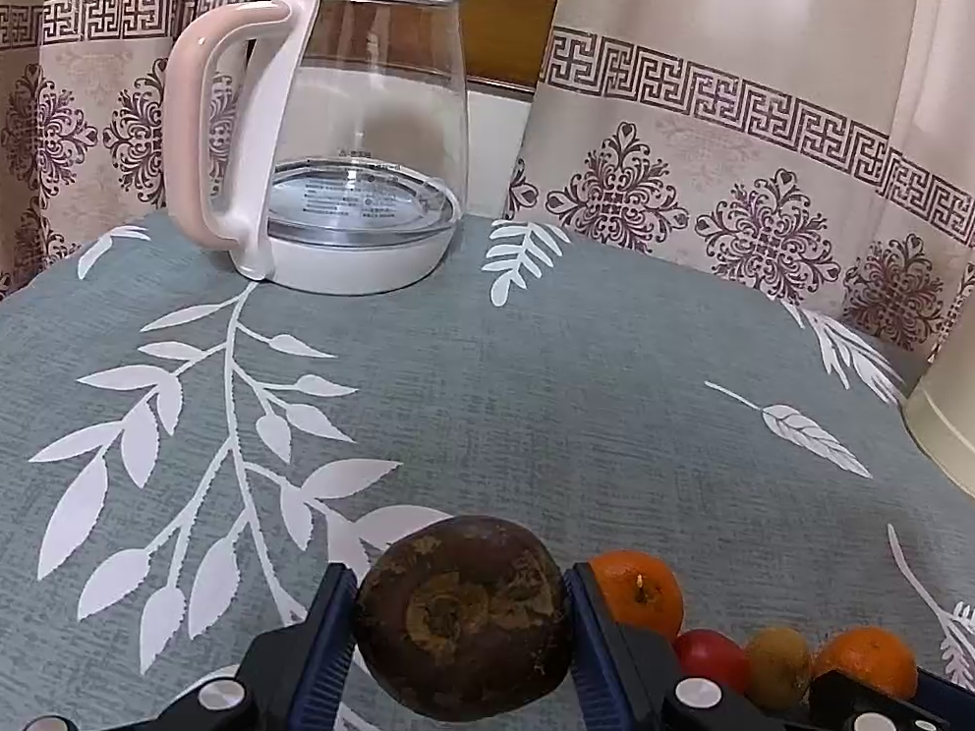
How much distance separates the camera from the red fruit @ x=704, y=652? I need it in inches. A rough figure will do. That's 6 inches.
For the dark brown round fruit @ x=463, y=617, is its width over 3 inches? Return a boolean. False
